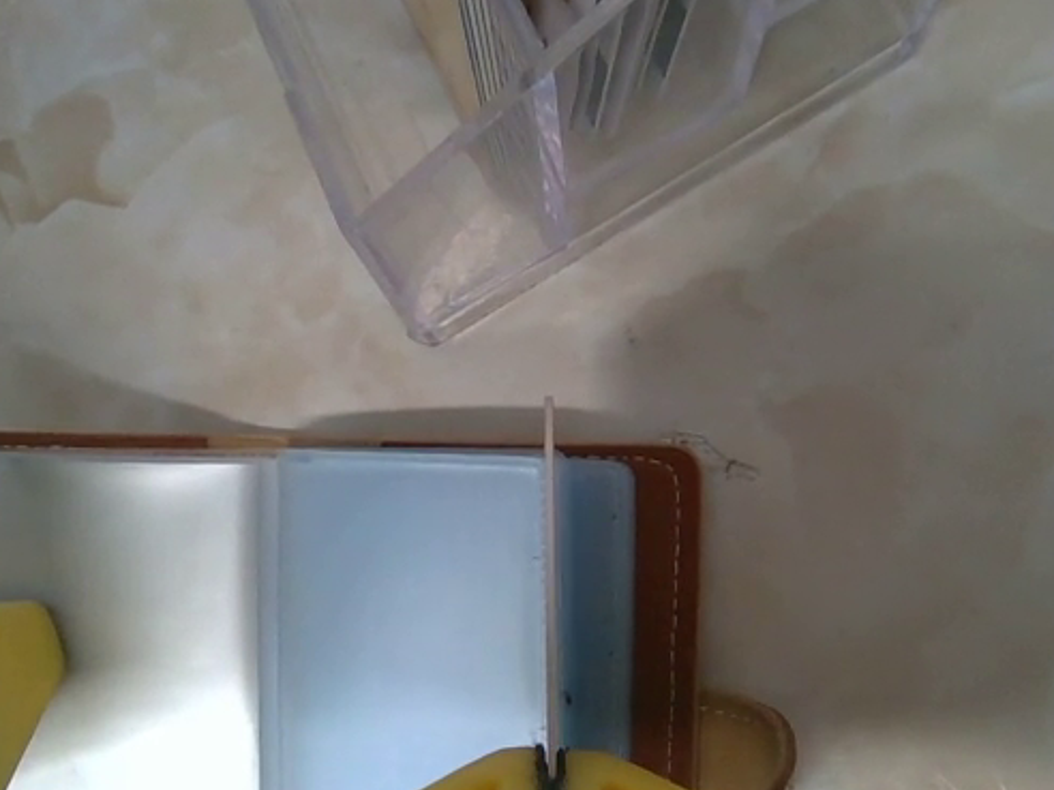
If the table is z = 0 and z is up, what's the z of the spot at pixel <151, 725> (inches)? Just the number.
0.7
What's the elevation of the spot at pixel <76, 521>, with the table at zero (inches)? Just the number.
0.8
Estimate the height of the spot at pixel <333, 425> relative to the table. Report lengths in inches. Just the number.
0.0
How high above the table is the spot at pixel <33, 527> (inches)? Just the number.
1.0
